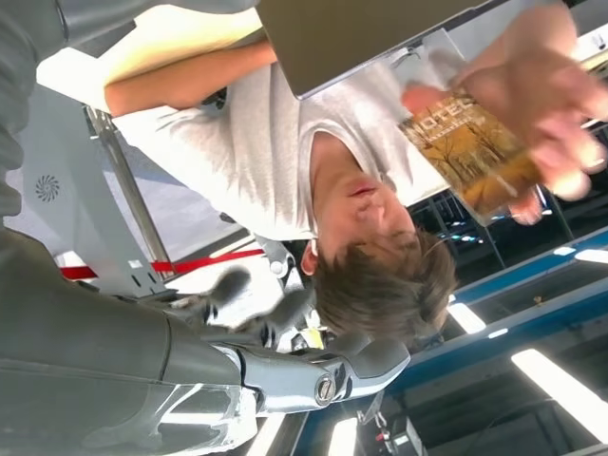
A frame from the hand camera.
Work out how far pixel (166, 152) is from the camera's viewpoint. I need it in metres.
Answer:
0.564 m.
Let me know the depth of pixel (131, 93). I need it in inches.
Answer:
21.4 in or so.
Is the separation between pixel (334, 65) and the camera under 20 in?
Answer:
Yep.
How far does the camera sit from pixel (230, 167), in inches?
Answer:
It's about 22.7 in away.
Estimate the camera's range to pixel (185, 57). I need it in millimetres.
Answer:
Approximately 569 mm.
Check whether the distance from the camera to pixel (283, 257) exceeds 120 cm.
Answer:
Yep.
